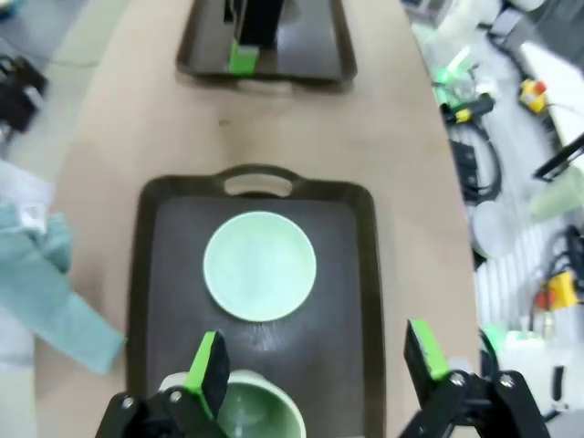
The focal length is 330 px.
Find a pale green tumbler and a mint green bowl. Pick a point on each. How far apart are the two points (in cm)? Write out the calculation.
Pale green tumbler: pixel (256, 411), depth ≈ 32.6 cm
Mint green bowl: pixel (260, 266), depth ≈ 33.6 cm
Gap across the image ≈ 16.4 cm
Depth gap = 33.6 − 32.6 = 1.0 cm
Distance = √(gap across the image² + depth gap²) = √(16.4² + 1.0²) = 16.4 cm
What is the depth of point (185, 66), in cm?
46.3
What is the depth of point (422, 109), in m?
0.51
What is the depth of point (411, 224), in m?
0.43
